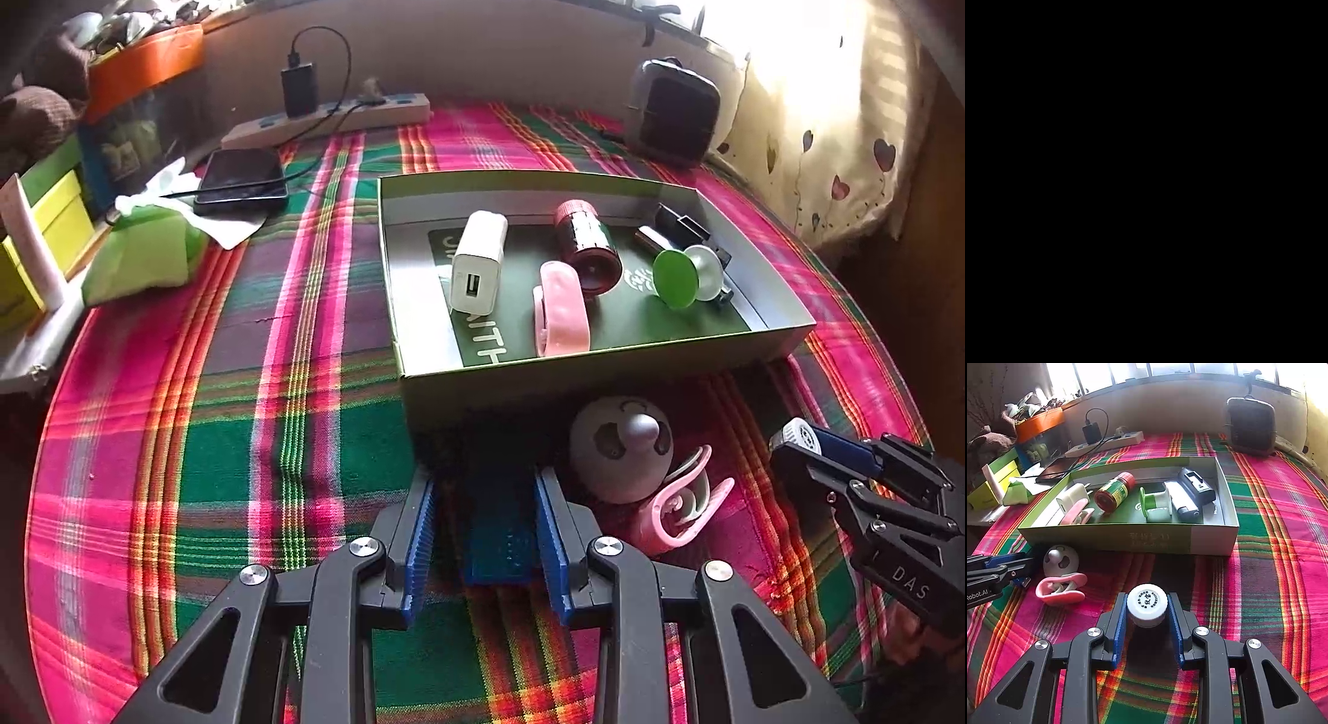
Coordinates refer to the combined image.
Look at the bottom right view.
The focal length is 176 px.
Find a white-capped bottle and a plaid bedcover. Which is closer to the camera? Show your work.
White-capped bottle: pixel (1146, 603), depth ≈ 10.9 cm
Plaid bedcover: pixel (1289, 539), depth ≈ 13.8 cm
Compare the depths: 10.9 < 13.8
Closer to the camera: white-capped bottle
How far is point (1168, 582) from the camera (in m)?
0.139
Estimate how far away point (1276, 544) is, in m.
0.138
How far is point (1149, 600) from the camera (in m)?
0.110
